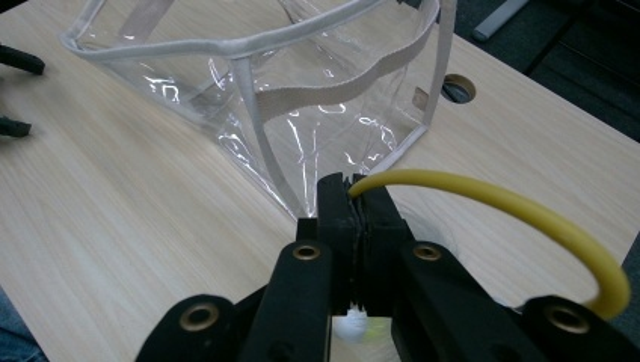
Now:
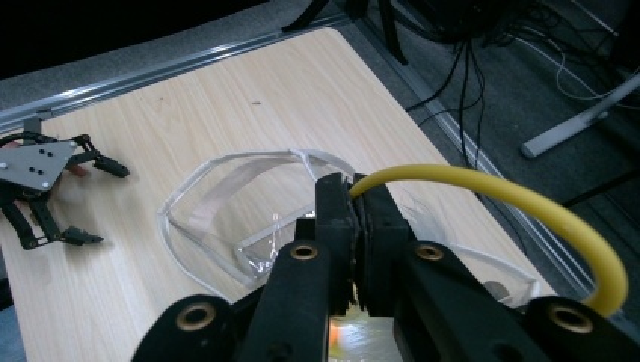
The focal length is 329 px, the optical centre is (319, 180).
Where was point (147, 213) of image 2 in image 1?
[76, 99]
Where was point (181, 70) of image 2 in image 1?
hidden
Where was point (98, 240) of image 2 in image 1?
[24, 126]
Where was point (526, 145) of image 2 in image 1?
[477, 29]
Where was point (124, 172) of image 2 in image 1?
[38, 63]
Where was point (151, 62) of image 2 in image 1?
hidden
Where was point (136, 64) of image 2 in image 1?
hidden
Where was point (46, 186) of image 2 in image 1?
out of view
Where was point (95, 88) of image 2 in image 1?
hidden
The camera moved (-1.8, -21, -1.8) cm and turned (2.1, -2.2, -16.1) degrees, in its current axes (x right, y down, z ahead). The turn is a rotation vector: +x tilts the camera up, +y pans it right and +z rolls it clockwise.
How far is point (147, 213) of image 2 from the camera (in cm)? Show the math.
Same point in image 1: (76, 99)
Lens distortion: small
Without the rotation = (76, 99) rotated by (-2.1, 2.2, 16.1) degrees = (126, 54)
Shift in y = 54 - 213 = -159 px
Pixels from centre = 54 - 180 = -126 px
Depth = (focal length × move down - pixels from centre × move ahead) / shift = (329 × (-21) - (-126) × (-1.8)) / (-159) = (-6909 - 226.8) / (-159) = -7135.8 / (-159) = 44.9 cm
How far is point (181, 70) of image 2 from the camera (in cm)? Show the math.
Same point in image 1: hidden, so can't triangulate
Depth by eye ≈ 130.8 cm
